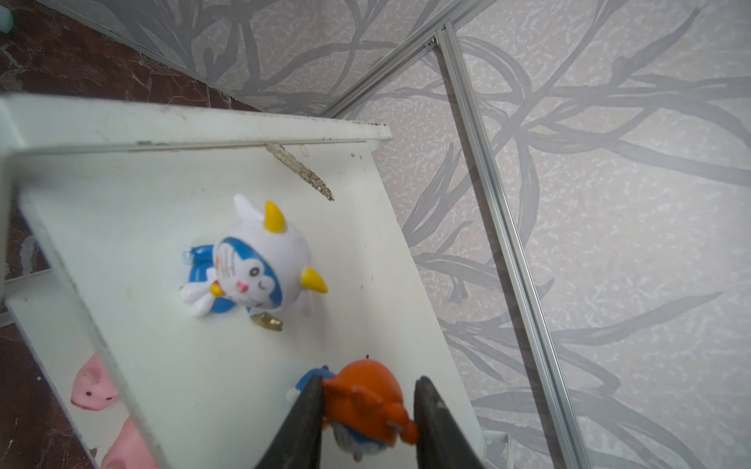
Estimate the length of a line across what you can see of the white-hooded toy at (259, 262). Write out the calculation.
Actual size: about 4.4 cm
Edges: (203, 315), (297, 228)
Apparent size = sqrt((297 - 203)^2 + (315 - 228)^2) = 128 px
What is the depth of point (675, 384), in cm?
35.3
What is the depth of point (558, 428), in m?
0.39
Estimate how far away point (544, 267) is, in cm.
44.3
